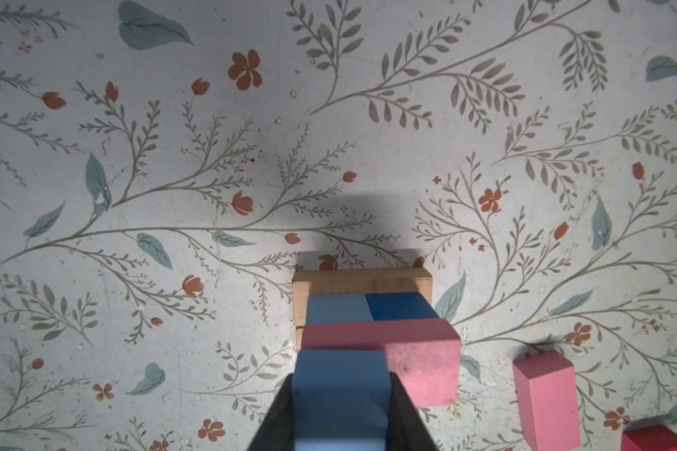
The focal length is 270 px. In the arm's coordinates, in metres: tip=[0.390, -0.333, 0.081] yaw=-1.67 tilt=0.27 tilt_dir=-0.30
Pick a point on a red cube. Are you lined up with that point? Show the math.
Red cube: at (655, 450)
Where the gripper would land: (337, 391)
Error right in the picture ≈ 0.217 m
Error up in the picture ≈ -0.098 m
Picture right, in the arm's axes = (cos(yaw), sin(yaw)) = (cos(-1.67), sin(-1.67)) = (-0.099, -0.995)
Picture up, in the arm's axes = (-sin(yaw), cos(yaw)) = (0.995, -0.099)
Move = error right · picture right + error up · picture up = 0.217 · (-0.099, -0.995) + (-0.098) · (0.995, -0.099) = (-0.119, -0.206) m
Target = tip + move = (0.390, -0.333) + (-0.119, -0.206) = (0.271, -0.539) m
Length of the move = √((-0.119)² + (-0.206)²) = 0.238 m
Lined up (within 0.02 m)? 0.238 ≥ 0.02, so no
